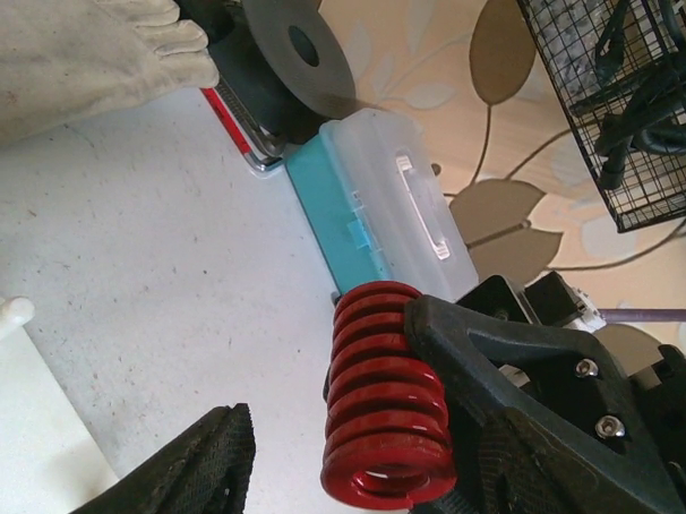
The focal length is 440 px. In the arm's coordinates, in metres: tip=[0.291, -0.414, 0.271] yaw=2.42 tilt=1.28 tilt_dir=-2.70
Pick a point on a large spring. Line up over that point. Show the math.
Large spring: at (388, 455)
Where the gripper would land: (372, 432)
Offset right in the image ≈ -0.005 m (as if seen from straight overhead; perspective puts the point's pixel right of the landing spot)
Offset up in the image ≈ -0.007 m
Image right, in the arm's axes = (cos(yaw), sin(yaw)) = (cos(2.42), sin(2.42)) = (-0.751, 0.661)
Image up, in the arm's axes = (-sin(yaw), cos(yaw)) = (-0.661, -0.751)
Move = offset right * image right + offset up * image up = -0.005 * (-0.751, 0.661) + (-0.007) * (-0.661, -0.751) = (0.008, 0.002) m
New position = tip + move = (0.291, -0.414) + (0.008, 0.002) = (0.299, -0.412) m
Length of the move = sqrt(0.008^2 + 0.002^2) = 0.008 m
Already lined up (within 0.02 m)? 0.008 < 0.02, so yes
